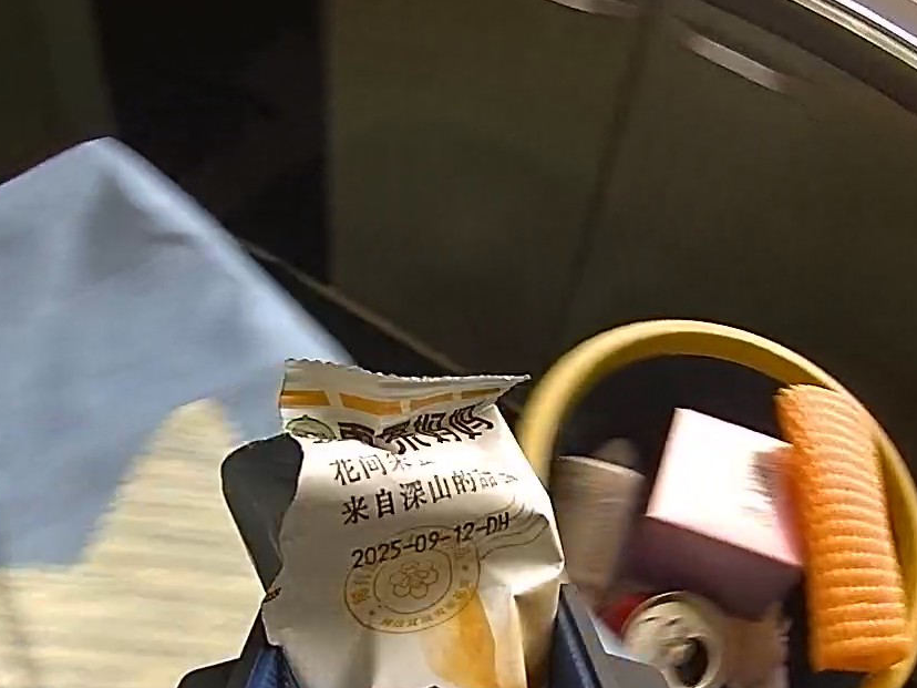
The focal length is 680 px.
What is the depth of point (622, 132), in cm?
60.9
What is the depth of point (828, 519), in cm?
26.4
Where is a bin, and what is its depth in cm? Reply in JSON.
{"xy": [910, 512], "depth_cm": 27.8}
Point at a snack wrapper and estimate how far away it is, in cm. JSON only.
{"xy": [423, 601], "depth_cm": 10.0}
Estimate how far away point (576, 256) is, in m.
0.770
